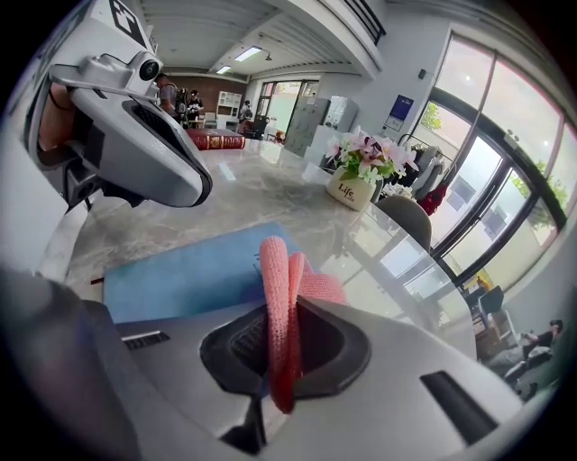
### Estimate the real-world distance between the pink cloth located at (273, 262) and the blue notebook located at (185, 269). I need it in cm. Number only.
8.8

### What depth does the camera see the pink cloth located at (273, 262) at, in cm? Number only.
9.5

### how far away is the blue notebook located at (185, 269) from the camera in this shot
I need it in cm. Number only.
10.5

